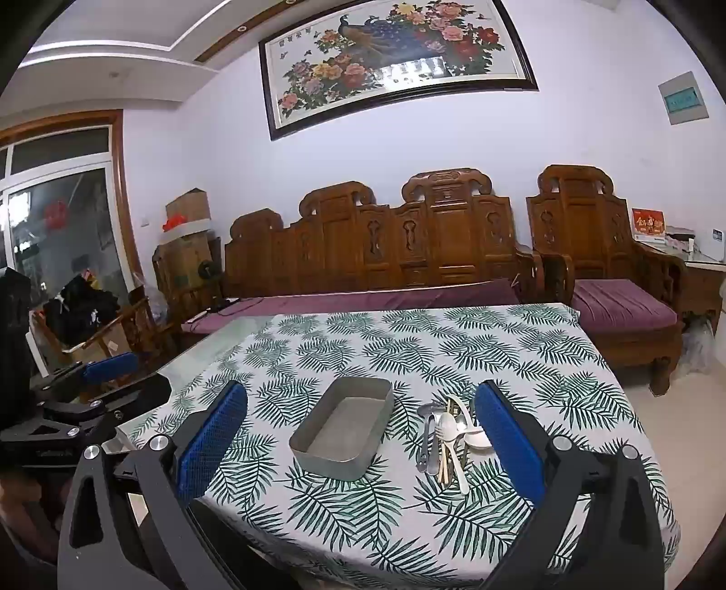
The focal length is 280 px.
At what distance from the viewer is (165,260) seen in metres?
1.81

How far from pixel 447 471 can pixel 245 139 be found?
7.662ft

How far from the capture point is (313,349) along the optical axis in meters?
0.81

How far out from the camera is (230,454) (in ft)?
1.43

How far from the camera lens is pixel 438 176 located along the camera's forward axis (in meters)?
1.43

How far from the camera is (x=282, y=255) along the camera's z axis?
6.211 feet

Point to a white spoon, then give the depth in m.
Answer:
(447, 429), 0.409 m

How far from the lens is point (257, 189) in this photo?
6.184 feet

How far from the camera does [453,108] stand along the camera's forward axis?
1.26 m

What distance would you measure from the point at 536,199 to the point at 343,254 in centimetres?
121.4

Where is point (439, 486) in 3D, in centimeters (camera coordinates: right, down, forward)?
(11.1, 25.6, 32.7)

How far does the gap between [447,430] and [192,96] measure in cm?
318.9

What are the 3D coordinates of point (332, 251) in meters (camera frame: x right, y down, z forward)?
(-0.184, -0.350, 1.748)

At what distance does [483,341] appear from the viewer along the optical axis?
0.68 m

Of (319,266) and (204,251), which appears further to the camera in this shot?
(204,251)

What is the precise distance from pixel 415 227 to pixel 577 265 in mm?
978

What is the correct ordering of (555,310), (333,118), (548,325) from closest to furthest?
(548,325) → (555,310) → (333,118)

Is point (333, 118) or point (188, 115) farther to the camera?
point (188, 115)
